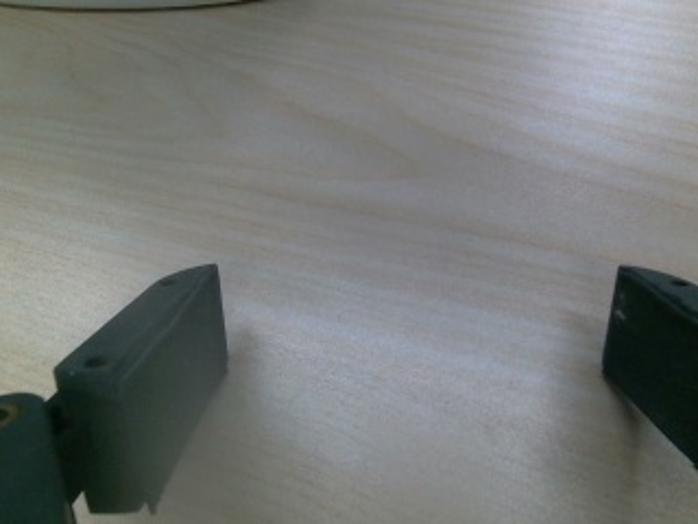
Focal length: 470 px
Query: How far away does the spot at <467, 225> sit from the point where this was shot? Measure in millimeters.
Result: 123 mm
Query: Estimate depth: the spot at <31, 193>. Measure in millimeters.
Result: 132 mm
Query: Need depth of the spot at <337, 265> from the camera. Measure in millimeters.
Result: 119 mm
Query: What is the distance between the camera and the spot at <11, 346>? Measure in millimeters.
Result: 113 mm
